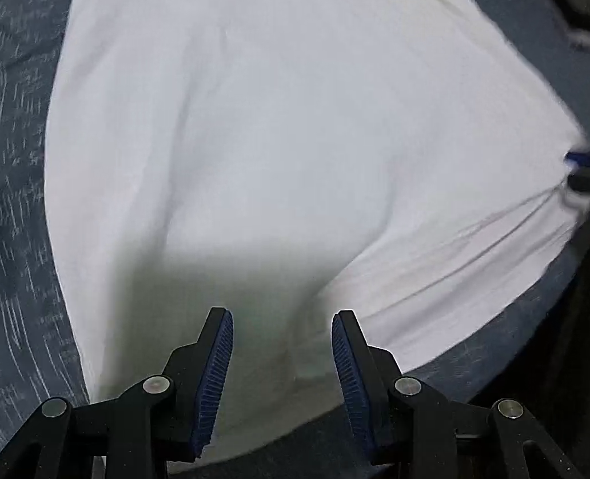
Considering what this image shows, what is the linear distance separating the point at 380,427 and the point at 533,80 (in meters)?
0.417

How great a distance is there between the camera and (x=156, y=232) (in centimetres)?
14.9

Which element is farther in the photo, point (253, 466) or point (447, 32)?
point (447, 32)

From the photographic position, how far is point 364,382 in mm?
90

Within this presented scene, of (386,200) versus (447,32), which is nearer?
(386,200)

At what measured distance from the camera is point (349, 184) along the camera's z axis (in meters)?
0.193

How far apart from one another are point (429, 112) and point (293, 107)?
4.25 inches

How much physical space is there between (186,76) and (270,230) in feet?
0.321

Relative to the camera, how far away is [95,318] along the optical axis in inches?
5.08

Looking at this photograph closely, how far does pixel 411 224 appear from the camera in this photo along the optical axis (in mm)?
204

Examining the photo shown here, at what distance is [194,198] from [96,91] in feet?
0.272

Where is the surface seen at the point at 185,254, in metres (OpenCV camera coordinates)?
(-0.049, 0.007, 0.153)

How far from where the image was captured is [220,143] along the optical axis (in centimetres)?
17.1

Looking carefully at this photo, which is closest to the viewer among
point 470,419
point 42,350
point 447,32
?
point 470,419

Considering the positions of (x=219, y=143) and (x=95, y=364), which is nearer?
(x=95, y=364)

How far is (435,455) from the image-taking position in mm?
60

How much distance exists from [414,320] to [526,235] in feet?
0.467

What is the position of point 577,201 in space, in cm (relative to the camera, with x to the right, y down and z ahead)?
(30.1, -3.6, 28.3)

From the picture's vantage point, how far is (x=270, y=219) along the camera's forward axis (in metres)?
0.171

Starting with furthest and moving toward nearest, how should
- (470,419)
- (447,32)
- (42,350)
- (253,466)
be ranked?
1. (447,32)
2. (253,466)
3. (42,350)
4. (470,419)

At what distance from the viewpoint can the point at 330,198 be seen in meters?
0.186

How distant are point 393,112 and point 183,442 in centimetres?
21.9

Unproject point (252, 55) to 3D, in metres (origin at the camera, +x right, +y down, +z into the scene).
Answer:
(-0.025, -0.111, 0.191)
